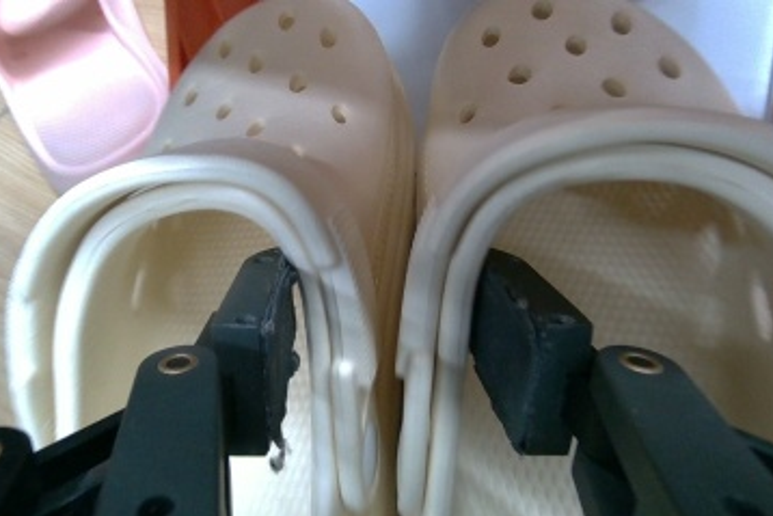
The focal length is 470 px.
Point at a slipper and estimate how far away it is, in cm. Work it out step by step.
Location: (65, 52)
Opposite edges: (8, 99), (142, 30)
Size in the image = sqrt((142 - 8)^2 + (99 - 30)^2) = 151 px
Real size ≈ 8.9 cm
Depth = focal length * real size / size in the image = 470 * 8.9 / 151 = 27.7 cm
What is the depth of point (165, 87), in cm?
25.8
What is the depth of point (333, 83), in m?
0.155
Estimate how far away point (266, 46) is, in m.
0.165
